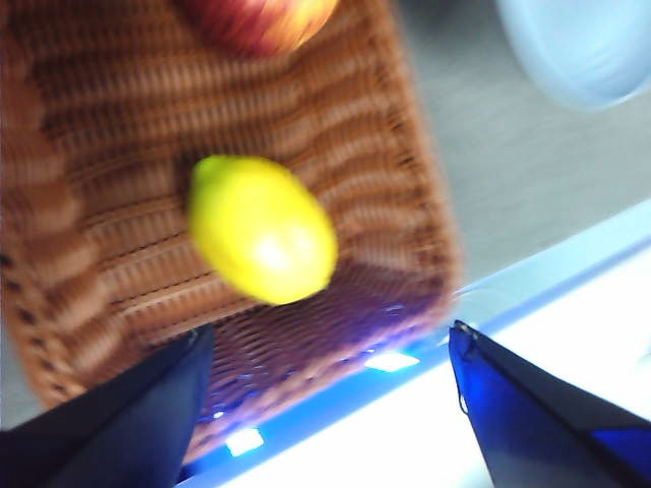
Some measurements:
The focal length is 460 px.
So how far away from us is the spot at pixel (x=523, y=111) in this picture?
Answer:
Its depth is about 14.5 inches.
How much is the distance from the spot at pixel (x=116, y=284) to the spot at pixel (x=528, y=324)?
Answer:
Around 11.9 inches.
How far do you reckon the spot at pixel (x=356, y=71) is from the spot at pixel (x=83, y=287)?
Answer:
The distance is about 6.7 inches.
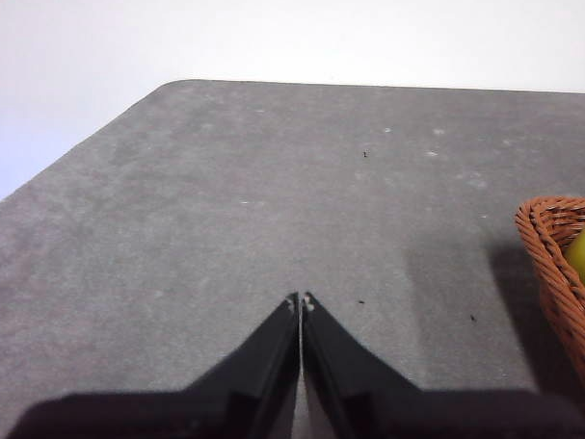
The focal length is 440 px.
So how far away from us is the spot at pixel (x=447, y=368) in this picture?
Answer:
Its depth is about 10.2 inches.
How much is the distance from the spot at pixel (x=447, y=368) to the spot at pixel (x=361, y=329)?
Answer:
Around 2.2 inches.
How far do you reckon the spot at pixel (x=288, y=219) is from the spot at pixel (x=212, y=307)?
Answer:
The distance is about 4.9 inches.
